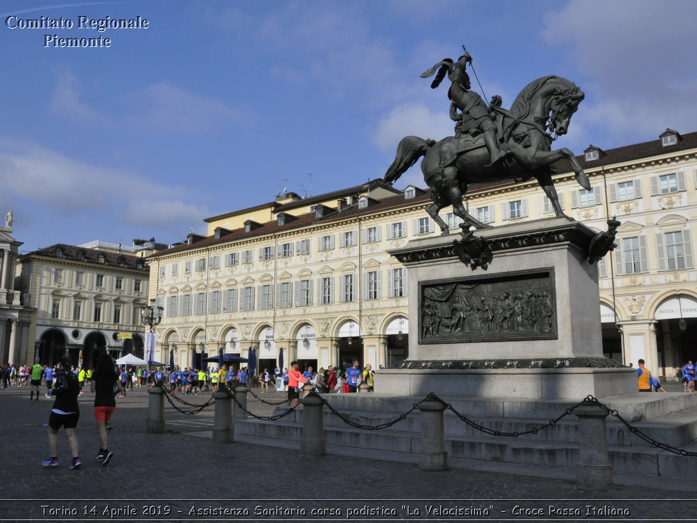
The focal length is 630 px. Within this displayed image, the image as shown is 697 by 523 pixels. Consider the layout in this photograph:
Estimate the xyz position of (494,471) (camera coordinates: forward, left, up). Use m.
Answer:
(7.83, -1.79, -2.58)

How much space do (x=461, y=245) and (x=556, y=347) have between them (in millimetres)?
2347

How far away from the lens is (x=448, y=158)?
12.2m

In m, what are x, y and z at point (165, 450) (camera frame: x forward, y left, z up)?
(10.05, 2.91, -3.01)

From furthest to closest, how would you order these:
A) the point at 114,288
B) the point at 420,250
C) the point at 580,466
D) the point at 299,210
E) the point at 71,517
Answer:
the point at 114,288, the point at 299,210, the point at 420,250, the point at 580,466, the point at 71,517

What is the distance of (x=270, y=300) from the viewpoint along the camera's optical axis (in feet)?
160

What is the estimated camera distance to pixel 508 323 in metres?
10.7

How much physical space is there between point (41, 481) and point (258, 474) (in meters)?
2.52

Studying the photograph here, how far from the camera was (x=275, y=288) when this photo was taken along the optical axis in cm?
4868

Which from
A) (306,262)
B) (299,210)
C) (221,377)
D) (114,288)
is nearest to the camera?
(221,377)

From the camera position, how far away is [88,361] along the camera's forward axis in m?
56.8

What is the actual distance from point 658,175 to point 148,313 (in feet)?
90.5

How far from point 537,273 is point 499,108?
10.9 feet

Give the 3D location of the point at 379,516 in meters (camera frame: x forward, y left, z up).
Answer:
(5.80, -0.28, -2.33)

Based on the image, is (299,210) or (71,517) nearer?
(71,517)

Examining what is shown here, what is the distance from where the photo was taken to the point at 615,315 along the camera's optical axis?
1366 inches

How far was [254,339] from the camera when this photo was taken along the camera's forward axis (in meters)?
49.2

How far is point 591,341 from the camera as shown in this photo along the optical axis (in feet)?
35.6

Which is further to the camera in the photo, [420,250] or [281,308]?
[281,308]

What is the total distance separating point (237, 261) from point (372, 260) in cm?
1384

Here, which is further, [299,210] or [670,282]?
[299,210]

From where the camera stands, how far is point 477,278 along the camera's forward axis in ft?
36.8

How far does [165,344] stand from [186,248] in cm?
869
